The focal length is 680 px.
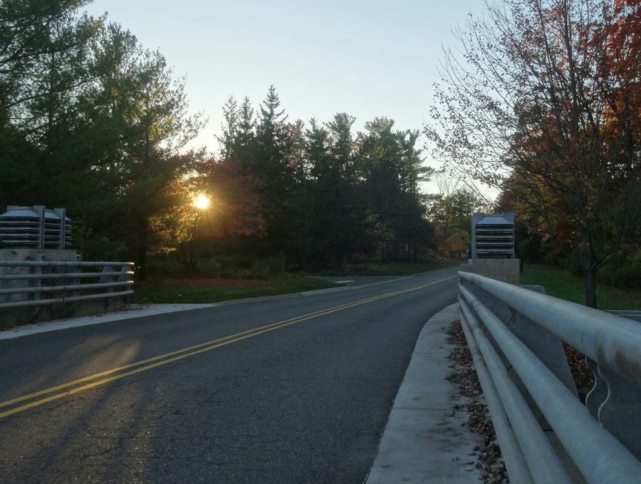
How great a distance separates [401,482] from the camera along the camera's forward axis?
465 centimetres

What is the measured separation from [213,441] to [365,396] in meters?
2.25

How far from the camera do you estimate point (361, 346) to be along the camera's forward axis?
37.1ft

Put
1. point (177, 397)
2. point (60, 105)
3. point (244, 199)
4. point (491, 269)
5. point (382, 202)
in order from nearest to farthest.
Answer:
point (177, 397) → point (491, 269) → point (60, 105) → point (244, 199) → point (382, 202)

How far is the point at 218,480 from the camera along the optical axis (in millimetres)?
4737

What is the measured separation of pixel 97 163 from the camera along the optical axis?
23275 millimetres

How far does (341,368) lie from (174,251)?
78.6 feet

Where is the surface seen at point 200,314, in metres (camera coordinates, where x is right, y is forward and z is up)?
(-2.88, 16.56, -1.75)

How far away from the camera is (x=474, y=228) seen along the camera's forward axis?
1890 cm

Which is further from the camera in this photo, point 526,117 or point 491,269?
point 491,269

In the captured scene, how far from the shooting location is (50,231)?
16.0m

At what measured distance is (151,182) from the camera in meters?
24.5

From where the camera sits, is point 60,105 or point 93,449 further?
point 60,105

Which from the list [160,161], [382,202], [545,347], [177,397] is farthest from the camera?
[382,202]

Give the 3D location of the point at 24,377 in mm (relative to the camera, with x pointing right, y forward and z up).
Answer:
(-3444, 8117, -1573)

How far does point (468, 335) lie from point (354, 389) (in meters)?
2.33

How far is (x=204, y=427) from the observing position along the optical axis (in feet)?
19.8

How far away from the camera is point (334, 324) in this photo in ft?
47.3

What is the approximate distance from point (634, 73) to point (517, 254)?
4104cm

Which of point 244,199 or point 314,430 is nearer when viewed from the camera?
point 314,430

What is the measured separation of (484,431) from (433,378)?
8.24 feet

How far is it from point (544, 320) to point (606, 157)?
26.6 ft

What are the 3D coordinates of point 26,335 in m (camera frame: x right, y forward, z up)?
(-5.00, 11.87, -1.60)
